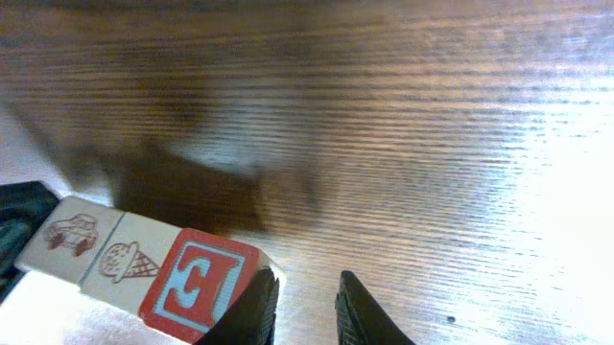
How far to go forward till I'm level with the car drawing at 71,233? Report lengths in inches.
Around 0.8in
how far is the ice-cream drawing at 125,263 off the gripper centerline, left or right? Report lengths in inches.
Left 2.4in
the move, not forward, that aims the claw at the car drawing at 71,233? Report lengths in inches.
Left 3.4in, up 0.1in
